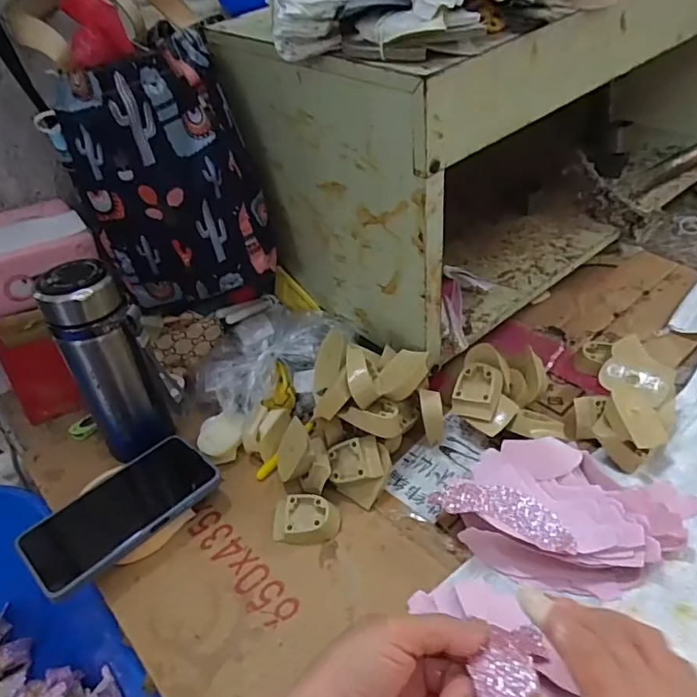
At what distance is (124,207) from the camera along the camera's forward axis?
1.630 ft

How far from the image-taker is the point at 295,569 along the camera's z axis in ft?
1.475

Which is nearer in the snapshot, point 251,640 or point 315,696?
point 315,696

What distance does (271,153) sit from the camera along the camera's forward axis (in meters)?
0.576

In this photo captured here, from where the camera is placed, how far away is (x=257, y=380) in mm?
560

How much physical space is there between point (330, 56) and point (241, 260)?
21.4cm

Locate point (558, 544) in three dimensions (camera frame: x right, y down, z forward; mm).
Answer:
(156, 146, 412)

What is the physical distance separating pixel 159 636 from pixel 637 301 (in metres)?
0.611

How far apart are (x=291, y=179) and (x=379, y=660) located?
0.449 meters

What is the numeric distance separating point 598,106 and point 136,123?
2.140ft

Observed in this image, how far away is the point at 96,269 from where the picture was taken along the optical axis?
0.453m

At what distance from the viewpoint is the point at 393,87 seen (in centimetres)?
39.8

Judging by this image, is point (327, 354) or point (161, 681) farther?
point (327, 354)

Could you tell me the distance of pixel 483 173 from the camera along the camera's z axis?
2.665ft

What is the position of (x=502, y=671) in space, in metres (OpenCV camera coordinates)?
(0.082, 0.174, 0.294)

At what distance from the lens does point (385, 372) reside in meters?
0.510

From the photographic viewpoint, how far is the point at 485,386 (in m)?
0.514

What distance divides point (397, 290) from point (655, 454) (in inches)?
10.80

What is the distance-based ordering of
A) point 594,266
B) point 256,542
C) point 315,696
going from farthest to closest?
point 594,266 > point 256,542 > point 315,696

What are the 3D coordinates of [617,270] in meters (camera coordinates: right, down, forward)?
(0.332, -0.094, 0.706)

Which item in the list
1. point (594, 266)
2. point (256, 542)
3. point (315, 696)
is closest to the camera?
point (315, 696)

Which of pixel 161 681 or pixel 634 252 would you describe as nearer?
pixel 161 681

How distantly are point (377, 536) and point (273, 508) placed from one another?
9.9cm
